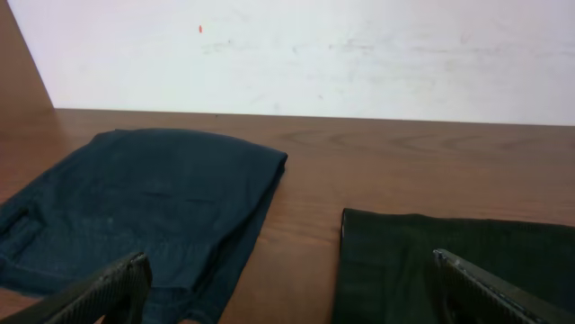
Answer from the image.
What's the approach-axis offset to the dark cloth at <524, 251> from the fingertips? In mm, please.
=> 158
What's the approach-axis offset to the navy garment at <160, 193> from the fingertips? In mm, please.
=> 198
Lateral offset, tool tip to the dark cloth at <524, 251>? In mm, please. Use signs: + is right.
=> 243
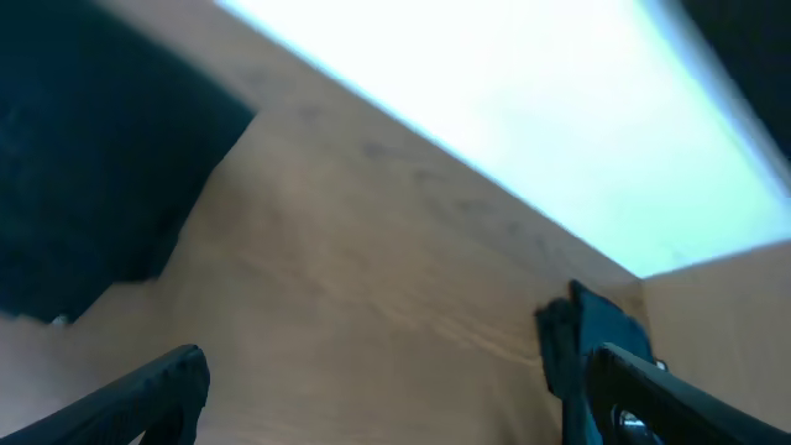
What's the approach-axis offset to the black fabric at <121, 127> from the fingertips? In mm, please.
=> 262
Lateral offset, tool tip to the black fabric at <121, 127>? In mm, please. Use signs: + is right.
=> -231
